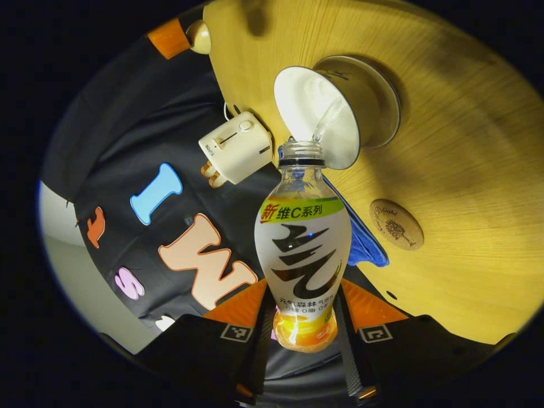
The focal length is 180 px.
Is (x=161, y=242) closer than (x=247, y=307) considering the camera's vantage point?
No

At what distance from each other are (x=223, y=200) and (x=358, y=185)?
0.56m

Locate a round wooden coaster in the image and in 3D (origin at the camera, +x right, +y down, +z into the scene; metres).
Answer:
(396,225), at (0.175, 0.035, 0.212)

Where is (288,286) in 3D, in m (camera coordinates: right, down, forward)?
(0.007, 0.049, 0.086)

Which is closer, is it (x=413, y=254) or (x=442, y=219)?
(x=442, y=219)

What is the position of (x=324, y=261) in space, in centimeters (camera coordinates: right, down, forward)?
(2.4, 3.1, 7.9)

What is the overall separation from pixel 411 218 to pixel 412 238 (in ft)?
0.16

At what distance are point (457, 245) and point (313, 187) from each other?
7.53 inches

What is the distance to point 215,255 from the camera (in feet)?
2.14

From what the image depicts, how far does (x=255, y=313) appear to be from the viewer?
8.5cm

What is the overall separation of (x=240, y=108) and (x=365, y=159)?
472 mm

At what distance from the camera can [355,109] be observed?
3.75 inches

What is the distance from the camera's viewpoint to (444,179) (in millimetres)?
103

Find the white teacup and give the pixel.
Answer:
(318, 115)

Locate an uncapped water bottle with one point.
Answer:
(302, 249)

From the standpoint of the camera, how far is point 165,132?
29.96 inches

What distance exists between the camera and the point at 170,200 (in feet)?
2.38

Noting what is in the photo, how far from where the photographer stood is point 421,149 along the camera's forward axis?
0.360 ft

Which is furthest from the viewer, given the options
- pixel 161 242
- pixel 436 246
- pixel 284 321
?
pixel 161 242

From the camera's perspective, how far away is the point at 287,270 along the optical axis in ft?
0.27
